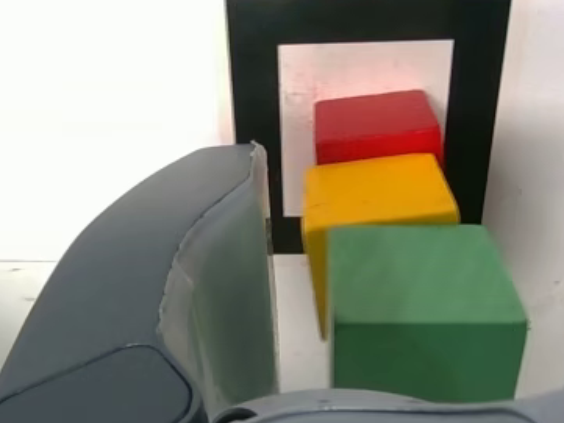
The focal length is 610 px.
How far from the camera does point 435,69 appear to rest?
0.22 m

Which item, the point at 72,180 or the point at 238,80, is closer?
the point at 238,80

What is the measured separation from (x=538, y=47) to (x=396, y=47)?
4.9 cm

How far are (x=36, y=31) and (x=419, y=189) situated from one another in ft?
0.48

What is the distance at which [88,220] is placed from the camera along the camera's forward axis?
0.834ft

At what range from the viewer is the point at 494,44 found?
214 millimetres

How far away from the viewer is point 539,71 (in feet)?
0.71

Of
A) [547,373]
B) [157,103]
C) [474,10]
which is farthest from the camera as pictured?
[547,373]

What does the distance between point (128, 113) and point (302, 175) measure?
71 millimetres

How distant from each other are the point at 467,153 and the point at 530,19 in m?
0.05

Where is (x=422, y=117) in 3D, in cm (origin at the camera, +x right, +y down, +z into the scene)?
(4.6, -3.1, 20.2)

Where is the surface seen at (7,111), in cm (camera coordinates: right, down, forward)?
(-10.7, -3.9, 23.2)

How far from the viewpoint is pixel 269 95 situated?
22.5 cm

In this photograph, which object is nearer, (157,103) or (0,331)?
(157,103)

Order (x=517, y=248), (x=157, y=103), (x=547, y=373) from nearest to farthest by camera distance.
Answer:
(x=157, y=103) → (x=517, y=248) → (x=547, y=373)

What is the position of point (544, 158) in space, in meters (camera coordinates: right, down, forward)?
(0.099, -0.020, 0.233)

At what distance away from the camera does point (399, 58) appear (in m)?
0.22

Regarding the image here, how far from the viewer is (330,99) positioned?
22.5 cm

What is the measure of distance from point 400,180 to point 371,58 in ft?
0.19

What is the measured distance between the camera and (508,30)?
0.694ft

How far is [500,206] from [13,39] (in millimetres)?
196

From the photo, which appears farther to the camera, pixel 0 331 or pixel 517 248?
pixel 0 331

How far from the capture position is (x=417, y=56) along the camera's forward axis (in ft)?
0.71
